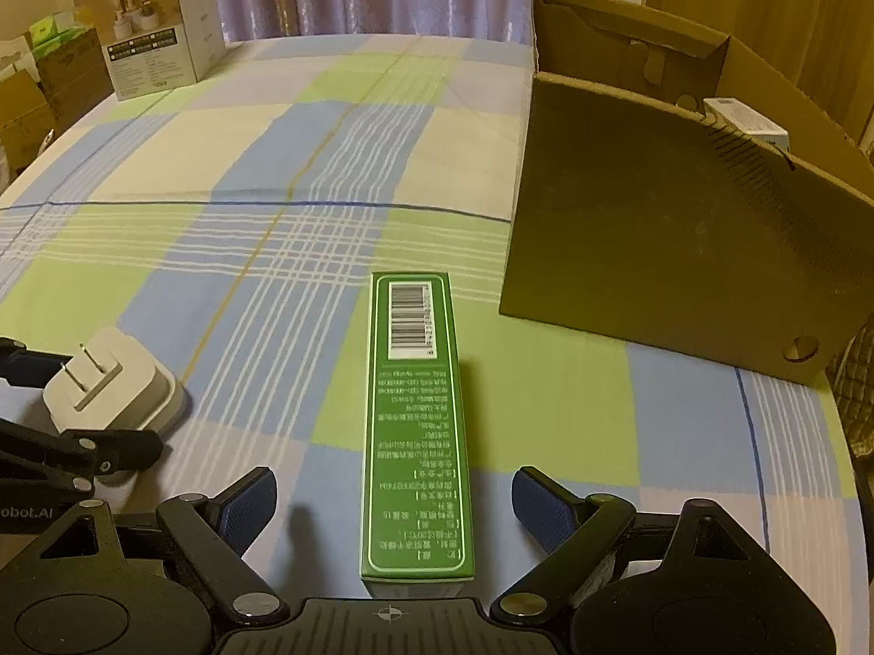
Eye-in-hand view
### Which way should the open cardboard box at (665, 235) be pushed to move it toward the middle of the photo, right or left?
Left.

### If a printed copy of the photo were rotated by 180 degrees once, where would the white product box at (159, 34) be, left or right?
Right.

